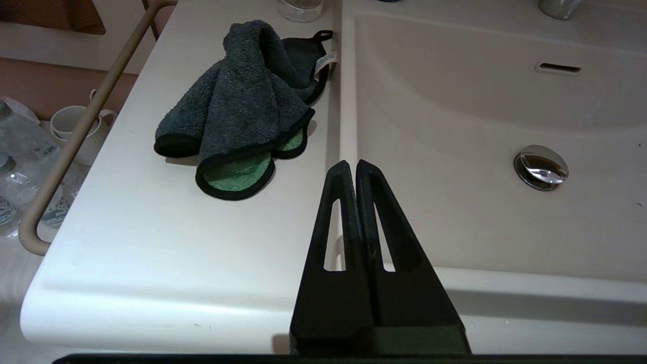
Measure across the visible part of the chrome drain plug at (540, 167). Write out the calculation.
Actual size ≈ 6.3 cm
Edge pixels: (522, 149), (558, 185)
Apparent size = √((558 − 522)² + (185 − 149)²) = 51 px
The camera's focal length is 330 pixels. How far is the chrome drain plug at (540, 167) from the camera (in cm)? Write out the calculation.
Depth = focal length × actual size / apparent size = 330 × 6.3 / 51 = 40.8 cm
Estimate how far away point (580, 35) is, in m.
0.445
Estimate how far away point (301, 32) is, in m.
0.477
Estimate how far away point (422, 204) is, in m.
0.372
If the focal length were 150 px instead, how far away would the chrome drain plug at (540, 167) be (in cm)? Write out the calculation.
Depth = focal length × actual size / apparent size = 150 × 6.3 / 51 = 18.5 cm
